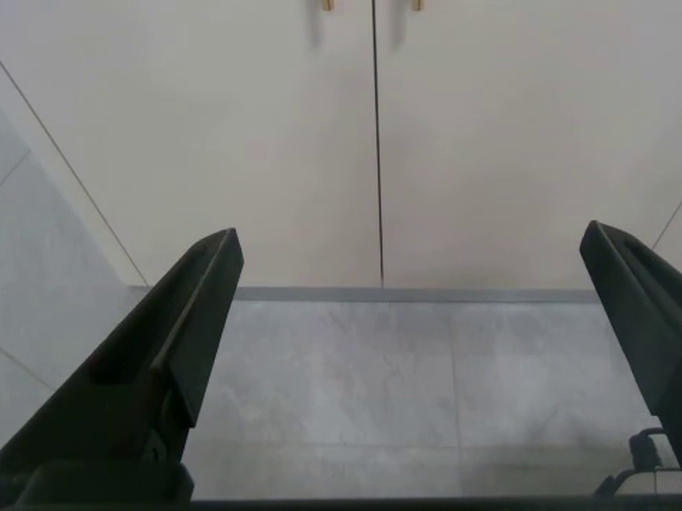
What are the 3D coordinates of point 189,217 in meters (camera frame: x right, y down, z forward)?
(-0.203, -0.051, 0.644)

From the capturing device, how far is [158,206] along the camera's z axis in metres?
0.631

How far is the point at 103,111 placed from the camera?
52.7cm

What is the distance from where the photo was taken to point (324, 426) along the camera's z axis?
69.3 centimetres

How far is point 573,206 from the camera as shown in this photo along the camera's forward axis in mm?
587

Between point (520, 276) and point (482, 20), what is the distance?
0.406 meters

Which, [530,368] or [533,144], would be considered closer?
[533,144]

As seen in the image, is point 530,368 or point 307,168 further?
point 530,368

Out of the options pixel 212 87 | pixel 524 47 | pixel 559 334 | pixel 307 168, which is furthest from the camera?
pixel 559 334

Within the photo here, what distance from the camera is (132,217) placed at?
2.130ft

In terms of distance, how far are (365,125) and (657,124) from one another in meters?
0.326

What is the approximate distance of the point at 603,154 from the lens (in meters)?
0.522

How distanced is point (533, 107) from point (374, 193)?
214mm

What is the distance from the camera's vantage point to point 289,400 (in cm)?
72.0

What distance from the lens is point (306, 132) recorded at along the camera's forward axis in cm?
53.0

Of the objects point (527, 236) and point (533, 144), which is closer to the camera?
point (533, 144)

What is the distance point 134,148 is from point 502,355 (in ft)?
2.032

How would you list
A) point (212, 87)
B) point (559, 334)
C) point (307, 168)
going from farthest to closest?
point (559, 334), point (307, 168), point (212, 87)

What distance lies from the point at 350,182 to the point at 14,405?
1.546ft

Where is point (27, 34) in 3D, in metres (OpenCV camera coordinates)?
(-0.299, -0.212, 0.468)

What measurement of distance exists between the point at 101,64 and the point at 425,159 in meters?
0.356

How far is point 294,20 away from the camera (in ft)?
1.431

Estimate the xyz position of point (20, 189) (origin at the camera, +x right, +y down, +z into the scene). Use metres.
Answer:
(-0.372, -0.077, 0.567)
